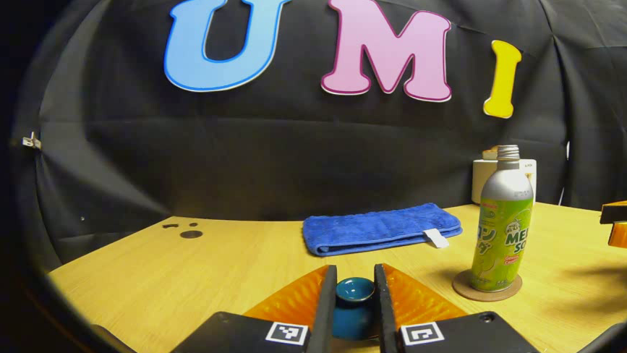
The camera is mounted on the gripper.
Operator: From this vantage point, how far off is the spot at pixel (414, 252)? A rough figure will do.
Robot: 36 centimetres
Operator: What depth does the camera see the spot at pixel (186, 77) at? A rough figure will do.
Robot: 43 centimetres
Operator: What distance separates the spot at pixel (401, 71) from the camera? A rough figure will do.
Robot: 50 centimetres
